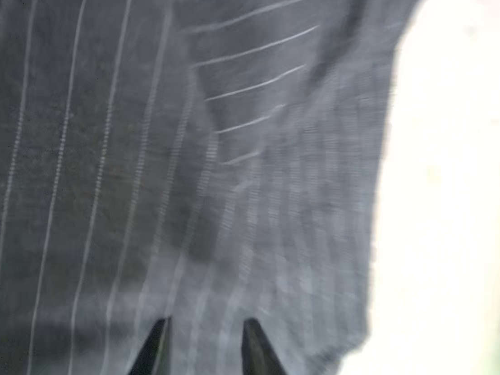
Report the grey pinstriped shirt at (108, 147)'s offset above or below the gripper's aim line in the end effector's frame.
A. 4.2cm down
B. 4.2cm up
B. 4.2cm up
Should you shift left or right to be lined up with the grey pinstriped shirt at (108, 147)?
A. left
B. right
A. left
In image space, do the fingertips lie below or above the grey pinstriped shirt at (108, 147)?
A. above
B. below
B. below
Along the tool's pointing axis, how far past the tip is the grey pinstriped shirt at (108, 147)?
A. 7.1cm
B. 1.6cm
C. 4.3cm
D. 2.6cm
C. 4.3cm
